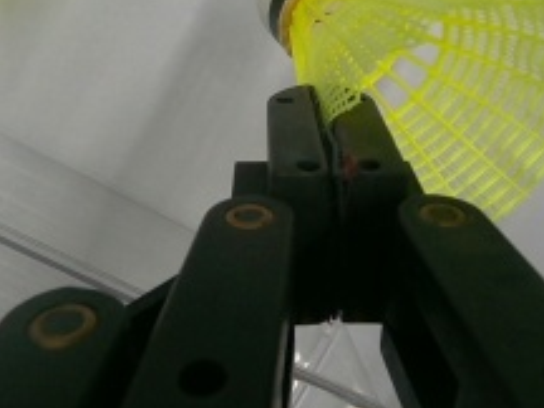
Could you work out the distance between the surface at x=358, y=336 and the surface at x=376, y=175 in mm?
129 mm

How far apart are the surface at x=172, y=134 and the surface at x=11, y=222 in real space, point to point in mm?
63 mm

How much is the distance from the surface at x=482, y=235 to the surface at x=69, y=205 in mm?
149 mm

Verify: the surface at x=376, y=175 has smaller depth from the camera than the surface at x=358, y=336.
yes

Say the depth of the surface at x=11, y=222. (Unit: mm)
188 mm

Range to the surface at x=482, y=235 in mm?
76 mm

How far from the camera would you say the surface at x=69, y=205 is in mm?
187 mm

Is the surface at x=348, y=371 less than 300 mm away from where the picture was taken?
yes

